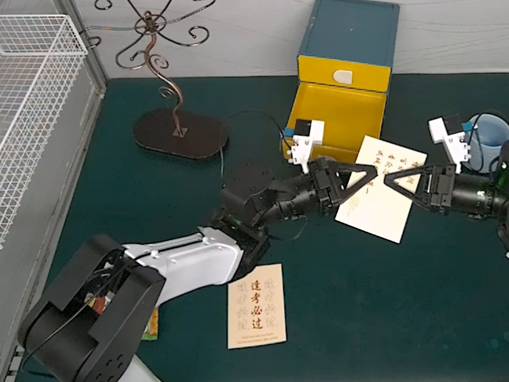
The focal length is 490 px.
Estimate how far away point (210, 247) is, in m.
0.611
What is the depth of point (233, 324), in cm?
85.6
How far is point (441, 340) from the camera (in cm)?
84.4
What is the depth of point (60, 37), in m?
0.742
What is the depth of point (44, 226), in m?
1.025
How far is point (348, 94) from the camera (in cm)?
109.7
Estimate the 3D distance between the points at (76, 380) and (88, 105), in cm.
89.5
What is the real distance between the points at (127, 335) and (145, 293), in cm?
3.8
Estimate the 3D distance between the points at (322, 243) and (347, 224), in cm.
4.7
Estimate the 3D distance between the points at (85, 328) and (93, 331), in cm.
1.7
